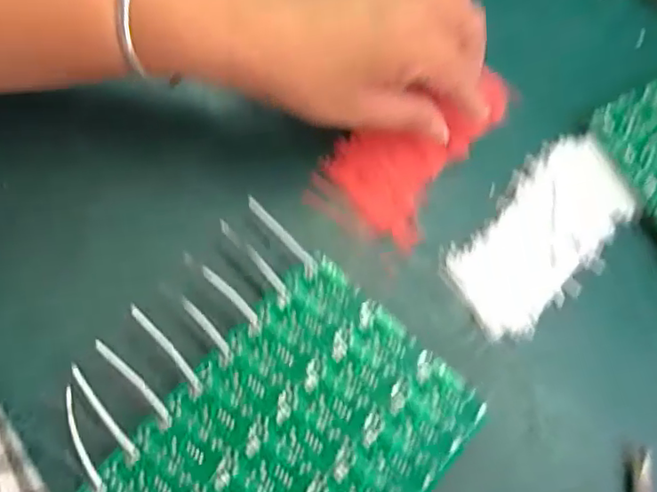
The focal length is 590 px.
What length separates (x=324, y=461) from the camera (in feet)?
0.86

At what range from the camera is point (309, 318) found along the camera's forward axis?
280 mm

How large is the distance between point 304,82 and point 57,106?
0.16 metres

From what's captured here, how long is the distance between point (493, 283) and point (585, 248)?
53 mm

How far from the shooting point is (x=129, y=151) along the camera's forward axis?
31.9 cm

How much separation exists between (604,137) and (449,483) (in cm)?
19.8

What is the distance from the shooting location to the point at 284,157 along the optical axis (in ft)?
1.02

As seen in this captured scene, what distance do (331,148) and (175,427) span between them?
0.16 meters

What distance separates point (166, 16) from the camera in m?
0.24

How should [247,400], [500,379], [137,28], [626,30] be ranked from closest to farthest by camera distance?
[137,28] → [247,400] → [500,379] → [626,30]

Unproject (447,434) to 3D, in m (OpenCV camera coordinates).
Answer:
(0.054, 0.086, 0.271)

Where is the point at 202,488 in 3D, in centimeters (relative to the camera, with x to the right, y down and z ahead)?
(-5.5, 10.6, 25.5)

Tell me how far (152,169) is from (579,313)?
0.24 m

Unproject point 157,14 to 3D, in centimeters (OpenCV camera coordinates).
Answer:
(-6.9, -9.4, 23.6)

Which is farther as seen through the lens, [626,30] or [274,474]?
[626,30]

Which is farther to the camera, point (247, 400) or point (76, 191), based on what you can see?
point (76, 191)

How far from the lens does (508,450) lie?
287 millimetres

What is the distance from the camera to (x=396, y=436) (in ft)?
0.88

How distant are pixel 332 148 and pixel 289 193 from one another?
0.107ft

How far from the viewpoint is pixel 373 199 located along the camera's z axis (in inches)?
12.14

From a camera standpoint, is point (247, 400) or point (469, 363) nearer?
point (247, 400)

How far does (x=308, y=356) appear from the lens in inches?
10.83

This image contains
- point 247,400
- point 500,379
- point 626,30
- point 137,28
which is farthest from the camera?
point 626,30
